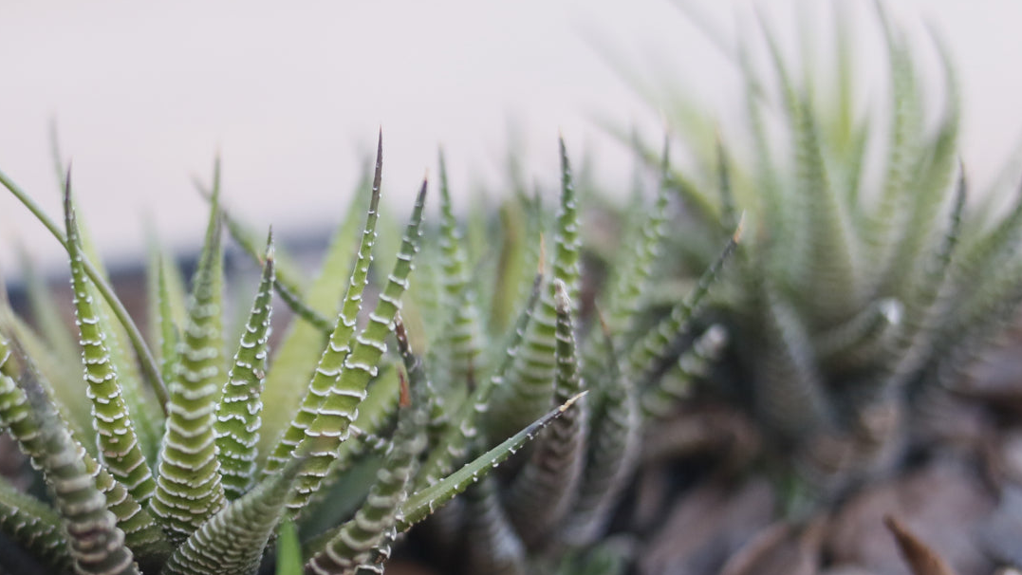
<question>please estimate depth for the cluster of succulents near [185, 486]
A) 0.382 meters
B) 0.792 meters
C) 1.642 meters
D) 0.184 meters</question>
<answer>D</answer>
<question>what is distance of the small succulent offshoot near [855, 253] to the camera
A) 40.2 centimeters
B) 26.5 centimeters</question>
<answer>B</answer>
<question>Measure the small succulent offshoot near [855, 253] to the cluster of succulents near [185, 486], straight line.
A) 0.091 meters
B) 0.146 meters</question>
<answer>B</answer>
